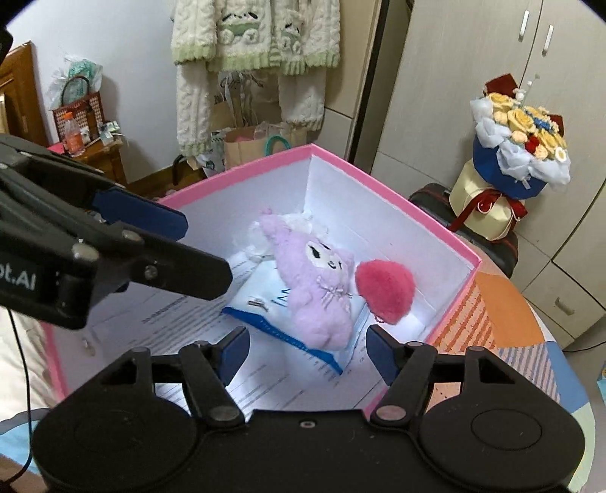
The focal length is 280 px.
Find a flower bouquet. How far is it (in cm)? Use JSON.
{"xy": [519, 152], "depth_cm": 38.8}
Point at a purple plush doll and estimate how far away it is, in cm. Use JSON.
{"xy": [316, 284], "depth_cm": 21.4}
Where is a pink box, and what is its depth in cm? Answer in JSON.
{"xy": [398, 197], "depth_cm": 23.3}
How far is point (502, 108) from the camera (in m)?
0.40
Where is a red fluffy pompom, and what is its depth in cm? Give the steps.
Location: (384, 290)
Opposite edges: (354, 280), (413, 299)
Apparent size = √((413 - 354)² + (299 - 280)²) = 62 px
Physical size ≈ 5.9 cm
Depth = focal length · physical size / apparent size = 280 · 5.9 / 62 = 26.6 cm
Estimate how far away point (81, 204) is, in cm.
10.7
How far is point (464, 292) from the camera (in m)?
0.17
